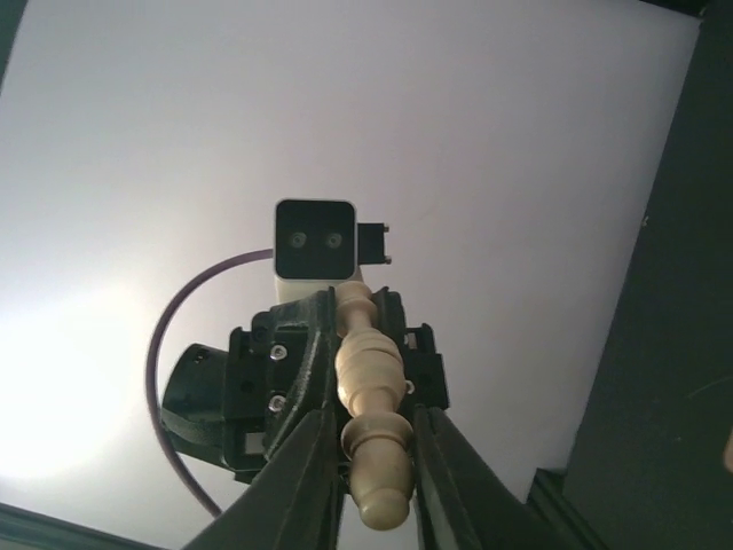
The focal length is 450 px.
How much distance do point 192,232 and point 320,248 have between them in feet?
1.683

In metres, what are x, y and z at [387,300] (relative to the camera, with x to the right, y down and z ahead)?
(0.008, 0.007, 0.138)

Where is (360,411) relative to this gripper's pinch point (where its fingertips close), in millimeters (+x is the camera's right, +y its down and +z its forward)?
(-3, -2, 9)

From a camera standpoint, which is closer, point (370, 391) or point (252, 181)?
point (370, 391)

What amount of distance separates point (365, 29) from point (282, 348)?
2.031 ft

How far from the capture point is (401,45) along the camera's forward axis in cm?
66.4

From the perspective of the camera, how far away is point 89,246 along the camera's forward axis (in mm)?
679

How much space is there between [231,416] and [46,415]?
680 millimetres

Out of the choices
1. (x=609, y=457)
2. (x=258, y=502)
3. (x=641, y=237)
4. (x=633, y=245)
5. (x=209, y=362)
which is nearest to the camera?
(x=258, y=502)

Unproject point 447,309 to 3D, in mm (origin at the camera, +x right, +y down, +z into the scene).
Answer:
(128, 50, 674)

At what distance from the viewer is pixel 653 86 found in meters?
0.660

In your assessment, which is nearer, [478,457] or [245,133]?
[478,457]

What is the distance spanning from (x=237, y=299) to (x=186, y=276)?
0.291 ft

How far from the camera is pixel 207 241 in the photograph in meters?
0.676

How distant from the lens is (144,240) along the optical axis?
67.7 centimetres

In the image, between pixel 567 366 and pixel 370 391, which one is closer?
pixel 370 391

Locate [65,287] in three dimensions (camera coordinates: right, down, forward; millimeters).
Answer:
(-455, 16, 682)

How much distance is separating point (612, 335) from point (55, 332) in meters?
0.810

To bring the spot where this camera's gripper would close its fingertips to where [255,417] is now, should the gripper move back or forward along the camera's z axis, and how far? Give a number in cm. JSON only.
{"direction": "forward", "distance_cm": 10.1}

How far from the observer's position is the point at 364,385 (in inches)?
4.26

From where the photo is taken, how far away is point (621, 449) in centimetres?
50.8

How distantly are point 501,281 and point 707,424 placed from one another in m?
0.315

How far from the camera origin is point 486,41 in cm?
66.2

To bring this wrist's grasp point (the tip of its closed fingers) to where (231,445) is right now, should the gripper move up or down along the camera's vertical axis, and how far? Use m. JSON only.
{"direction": "down", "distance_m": 0.040}

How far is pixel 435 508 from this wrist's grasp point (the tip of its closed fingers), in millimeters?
27

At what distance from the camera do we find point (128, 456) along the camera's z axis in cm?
69.3

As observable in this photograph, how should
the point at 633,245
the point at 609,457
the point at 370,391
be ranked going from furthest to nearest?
the point at 633,245, the point at 609,457, the point at 370,391
